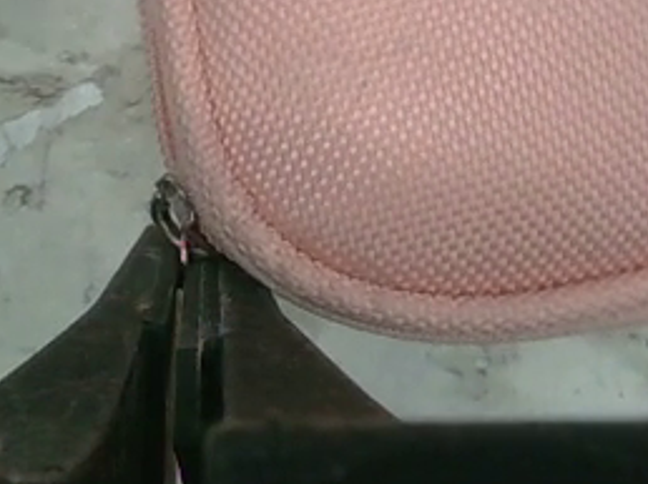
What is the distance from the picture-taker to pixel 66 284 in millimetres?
207

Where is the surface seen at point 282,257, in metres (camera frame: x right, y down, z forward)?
(-0.006, 0.002, 0.136)

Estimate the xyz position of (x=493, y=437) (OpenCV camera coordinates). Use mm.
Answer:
(6, 7, 36)

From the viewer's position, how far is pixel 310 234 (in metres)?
0.138

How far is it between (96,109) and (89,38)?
0.015 metres

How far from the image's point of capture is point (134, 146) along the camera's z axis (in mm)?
208

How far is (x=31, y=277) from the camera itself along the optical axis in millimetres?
206

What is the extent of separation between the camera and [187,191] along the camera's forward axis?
13.9cm

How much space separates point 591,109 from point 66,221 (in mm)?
113

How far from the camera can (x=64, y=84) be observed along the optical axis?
207mm

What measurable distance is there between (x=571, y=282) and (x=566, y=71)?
0.030 m

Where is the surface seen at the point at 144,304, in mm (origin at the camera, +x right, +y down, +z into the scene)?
(-20, 7, 108)

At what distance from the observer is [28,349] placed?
8.13 inches

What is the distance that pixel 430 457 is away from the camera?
0.035 meters

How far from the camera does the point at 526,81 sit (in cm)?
14.4
